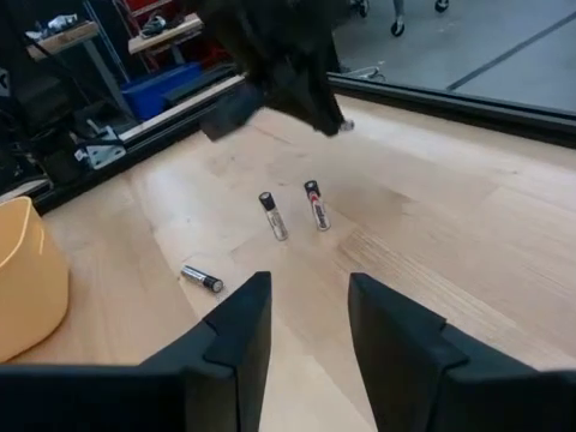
* **far object the spot at pixel [489, 65] vs the lone battery at [202, 279]:** spot at pixel [489, 65]
* **range the lone battery at [202, 279] to the spot at pixel [556, 304] (inches):** 9.0
* **the spot at pixel [335, 306] distance from viewpoint (inches):** 9.9
* **estimated 3D distance, the spot at pixel [568, 355] to the spot at pixel [426, 181] (inches):** 6.6
* **farther from camera (the spot at pixel [568, 355] vs the spot at pixel [555, 46]):** spot at pixel [555, 46]
* **dist the spot at pixel [555, 46] to the spot at pixel [335, 371] (inches):** 108.5
* **camera range gap the spot at pixel [426, 181] over the spot at pixel [335, 371] (inches):** 4.2
* **the spot at pixel [556, 304] range from camera (inches):** 8.2
